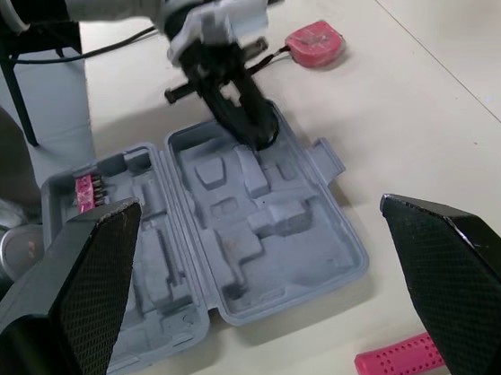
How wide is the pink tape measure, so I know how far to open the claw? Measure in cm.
6.0 centimetres
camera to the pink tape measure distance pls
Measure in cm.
40.4 centimetres
